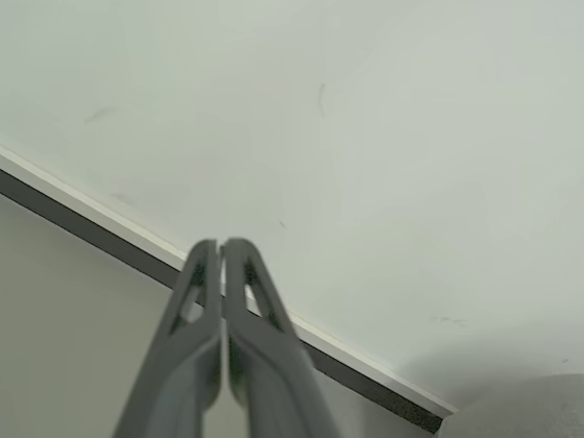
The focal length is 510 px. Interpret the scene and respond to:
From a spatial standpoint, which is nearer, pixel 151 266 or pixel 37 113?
pixel 37 113

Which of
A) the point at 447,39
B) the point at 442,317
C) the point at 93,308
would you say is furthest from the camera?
the point at 442,317

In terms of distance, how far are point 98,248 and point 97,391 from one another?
22.7 cm

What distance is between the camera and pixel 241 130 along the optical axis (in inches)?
24.51

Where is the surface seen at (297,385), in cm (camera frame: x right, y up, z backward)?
(0.1, -2.3, -7.2)

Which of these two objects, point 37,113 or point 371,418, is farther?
point 371,418

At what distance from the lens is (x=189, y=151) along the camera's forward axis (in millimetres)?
638

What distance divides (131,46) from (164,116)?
0.091 metres

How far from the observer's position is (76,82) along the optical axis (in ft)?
1.918

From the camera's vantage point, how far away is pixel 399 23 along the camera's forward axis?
0.551m

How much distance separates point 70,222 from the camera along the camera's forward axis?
701mm

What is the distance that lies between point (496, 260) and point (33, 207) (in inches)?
25.38

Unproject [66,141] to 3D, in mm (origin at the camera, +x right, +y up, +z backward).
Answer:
(-294, 103, -630)

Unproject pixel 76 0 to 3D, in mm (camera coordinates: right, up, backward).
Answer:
(-237, 244, -531)

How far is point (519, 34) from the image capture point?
0.560 m

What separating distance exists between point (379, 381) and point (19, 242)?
598 mm

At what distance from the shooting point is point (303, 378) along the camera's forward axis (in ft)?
0.242

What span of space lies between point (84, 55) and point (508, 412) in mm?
686

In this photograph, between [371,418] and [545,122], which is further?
[371,418]

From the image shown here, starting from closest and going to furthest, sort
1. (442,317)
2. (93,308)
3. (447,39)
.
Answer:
(447,39) → (93,308) → (442,317)

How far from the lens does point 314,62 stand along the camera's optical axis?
0.575 meters

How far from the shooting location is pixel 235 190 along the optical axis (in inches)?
26.42

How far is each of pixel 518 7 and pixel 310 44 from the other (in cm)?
20.9
